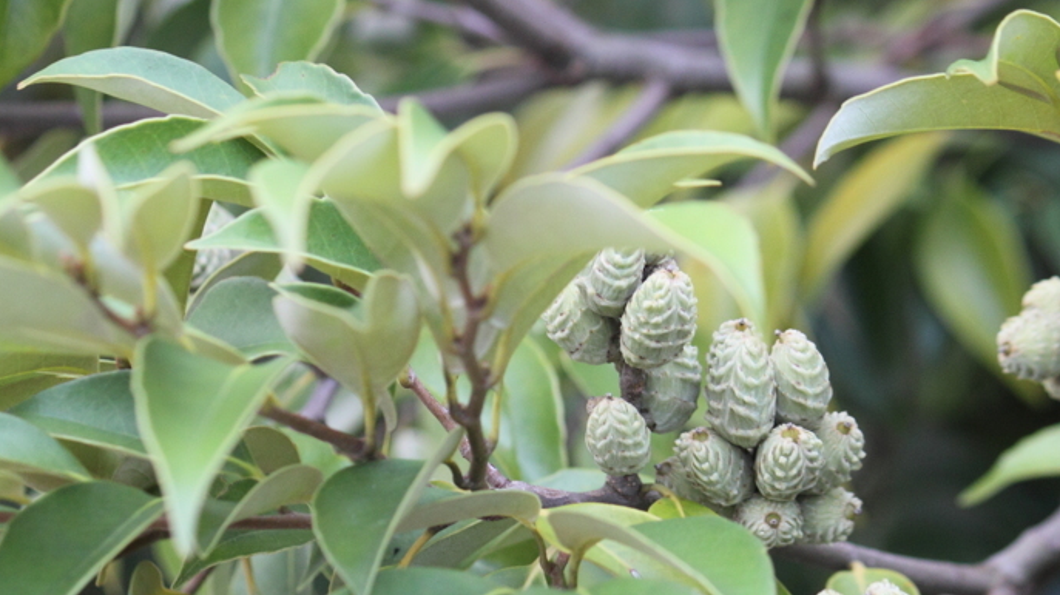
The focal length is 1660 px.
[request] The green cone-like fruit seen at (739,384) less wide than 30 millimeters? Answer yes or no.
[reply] yes
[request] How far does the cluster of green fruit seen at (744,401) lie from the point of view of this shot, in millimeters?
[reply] Depth: 324 millimeters.
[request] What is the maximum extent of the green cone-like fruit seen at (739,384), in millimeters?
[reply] I'd say 25 millimeters.
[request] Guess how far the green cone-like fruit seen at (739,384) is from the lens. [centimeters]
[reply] Looks like 32.3 centimeters.
